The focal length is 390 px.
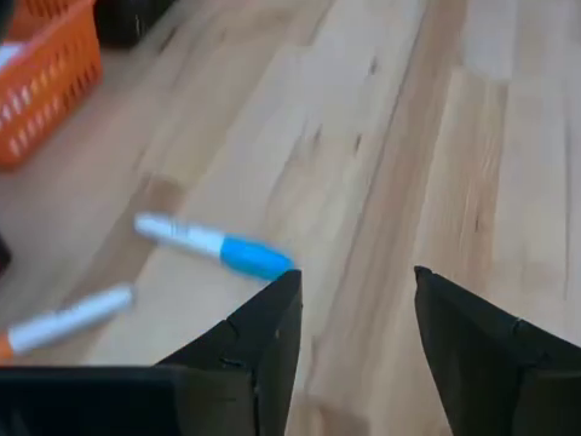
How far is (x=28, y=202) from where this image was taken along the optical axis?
23.1 centimetres

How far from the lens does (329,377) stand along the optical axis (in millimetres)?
183

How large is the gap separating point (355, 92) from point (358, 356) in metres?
0.182

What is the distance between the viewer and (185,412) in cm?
3.8

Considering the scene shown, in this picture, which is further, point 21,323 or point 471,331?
point 21,323

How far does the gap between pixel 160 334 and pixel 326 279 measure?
0.282ft

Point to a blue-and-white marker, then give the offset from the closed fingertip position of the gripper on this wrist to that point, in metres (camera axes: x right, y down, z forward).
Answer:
(217, 247), offset (-0.058, -0.005, 0.101)

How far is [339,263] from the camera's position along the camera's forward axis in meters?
0.213

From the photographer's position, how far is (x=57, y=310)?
20.0 centimetres

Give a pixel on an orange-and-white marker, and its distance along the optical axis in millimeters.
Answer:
(45, 327), 192 millimeters

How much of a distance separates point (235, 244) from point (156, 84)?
144mm

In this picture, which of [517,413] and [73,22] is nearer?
[517,413]

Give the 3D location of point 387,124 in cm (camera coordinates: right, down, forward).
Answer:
(6.7, -6.4, 26.4)

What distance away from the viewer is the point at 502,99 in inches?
10.98

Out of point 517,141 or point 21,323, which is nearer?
point 21,323

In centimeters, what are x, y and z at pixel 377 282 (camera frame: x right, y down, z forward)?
(4.7, 3.5, 20.7)

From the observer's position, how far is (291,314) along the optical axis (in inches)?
3.31

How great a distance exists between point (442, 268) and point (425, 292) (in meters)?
0.128

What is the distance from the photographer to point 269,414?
0.069 metres
